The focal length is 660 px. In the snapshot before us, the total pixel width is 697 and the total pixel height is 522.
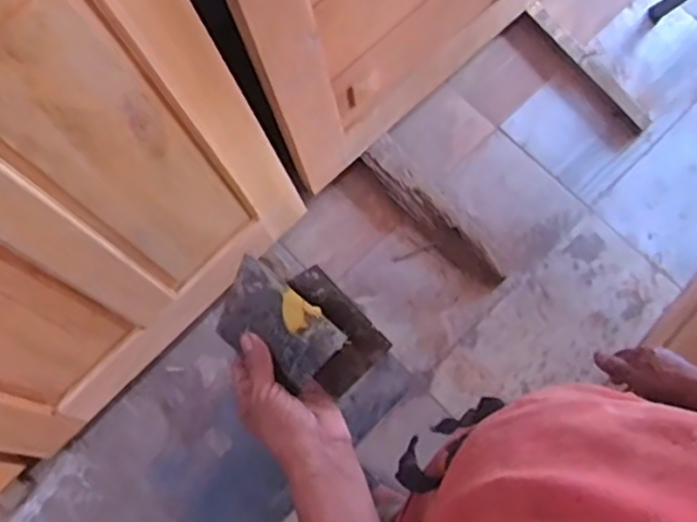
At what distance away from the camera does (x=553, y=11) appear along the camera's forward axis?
1.798 metres

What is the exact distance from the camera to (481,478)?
47.7 cm

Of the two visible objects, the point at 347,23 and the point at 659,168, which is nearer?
the point at 347,23

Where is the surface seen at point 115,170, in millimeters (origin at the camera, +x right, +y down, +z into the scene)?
(-390, -151, 1111)

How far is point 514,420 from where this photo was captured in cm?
52.3

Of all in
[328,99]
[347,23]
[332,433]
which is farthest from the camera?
[328,99]

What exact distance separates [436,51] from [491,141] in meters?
0.283

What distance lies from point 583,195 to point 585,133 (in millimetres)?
166

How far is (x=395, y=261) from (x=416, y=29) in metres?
0.551

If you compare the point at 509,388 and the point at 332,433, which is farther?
the point at 509,388

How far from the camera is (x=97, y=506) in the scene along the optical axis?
60.69 inches

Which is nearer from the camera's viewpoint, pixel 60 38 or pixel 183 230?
pixel 60 38

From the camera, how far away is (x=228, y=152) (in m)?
1.291

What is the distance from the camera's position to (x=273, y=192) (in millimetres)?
1481

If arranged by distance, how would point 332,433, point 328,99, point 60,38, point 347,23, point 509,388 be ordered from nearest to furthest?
1. point 332,433
2. point 60,38
3. point 347,23
4. point 328,99
5. point 509,388

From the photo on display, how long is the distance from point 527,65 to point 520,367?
2.619 feet

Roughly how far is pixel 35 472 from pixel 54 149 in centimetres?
90.8

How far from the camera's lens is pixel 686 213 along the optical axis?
1.647 m

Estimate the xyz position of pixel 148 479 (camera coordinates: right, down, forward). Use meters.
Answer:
(-0.468, 0.511, 1.548)

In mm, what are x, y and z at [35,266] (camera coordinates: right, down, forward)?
(-525, 10, 1112)

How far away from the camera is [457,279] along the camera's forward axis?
1.615 metres

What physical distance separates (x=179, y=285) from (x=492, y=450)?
1079 mm

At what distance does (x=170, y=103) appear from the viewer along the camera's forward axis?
110.1cm
